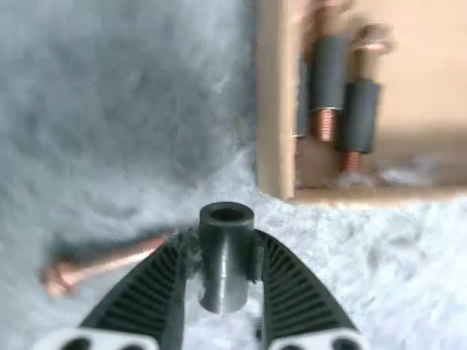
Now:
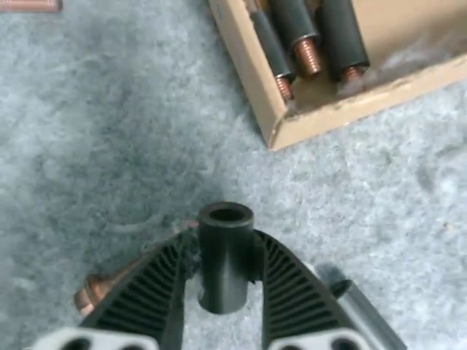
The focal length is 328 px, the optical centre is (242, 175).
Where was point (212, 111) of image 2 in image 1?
[220, 133]
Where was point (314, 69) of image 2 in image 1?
[326, 139]
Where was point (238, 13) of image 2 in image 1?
[287, 91]
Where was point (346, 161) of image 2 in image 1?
[317, 223]
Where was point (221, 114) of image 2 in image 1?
[227, 140]
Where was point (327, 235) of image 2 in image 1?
hidden
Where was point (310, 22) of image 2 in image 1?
[341, 96]
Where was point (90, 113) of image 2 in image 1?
[100, 89]
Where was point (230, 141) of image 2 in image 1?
[227, 169]
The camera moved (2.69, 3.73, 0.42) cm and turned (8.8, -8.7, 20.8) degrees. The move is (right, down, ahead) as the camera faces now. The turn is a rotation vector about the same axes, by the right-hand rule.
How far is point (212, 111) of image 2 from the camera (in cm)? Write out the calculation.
In image 1: (220, 133)
Lens distortion: small
With the camera's turn undone = (220, 133) rotated by (-8.8, 8.7, -20.8) degrees = (265, 184)
Shift in y = 184 − 111 = 73 px
Pixels from centre = 184 − 175 = 9 px
Depth = (focal length × move down − pixels from centre × move ahead) ÷ shift = (328 × 3.73 − 9 × 0.42) ÷ 73 = (1223.44 − 3.78) ÷ 73 = 1219.66 ÷ 73 = 16.7 cm
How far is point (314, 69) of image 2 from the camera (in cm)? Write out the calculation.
In image 1: (326, 139)
Lens distortion: small
With the camera's turn undone = (326, 139) rotated by (-8.8, 8.7, -20.8) degrees = (369, 150)
Shift in y = 150 − 69 = 81 px
Pixels from centre = 150 − 175 = -25 px
Depth = (focal length × move down − pixels from centre × move ahead) ÷ shift = (328 × 3.73 − (-25) × 0.42) ÷ 81 = (1223.44 − (-10.5)) ÷ 81 = 1233.94 ÷ 81 = 15.2 cm
